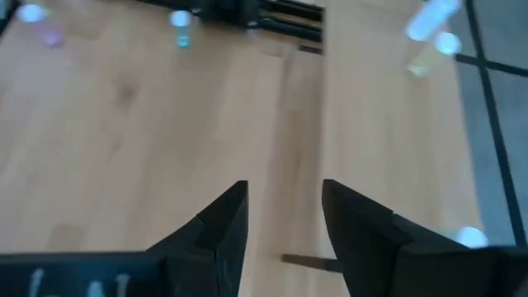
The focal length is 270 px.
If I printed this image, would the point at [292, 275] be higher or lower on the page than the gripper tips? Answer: lower
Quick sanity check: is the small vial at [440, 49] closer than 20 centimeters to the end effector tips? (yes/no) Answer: no
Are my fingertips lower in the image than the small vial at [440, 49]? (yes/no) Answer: yes
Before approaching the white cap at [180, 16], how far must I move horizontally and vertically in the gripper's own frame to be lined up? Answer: left 15.0 centimeters and up 10.3 centimeters
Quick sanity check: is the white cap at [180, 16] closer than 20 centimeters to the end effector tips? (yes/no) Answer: no
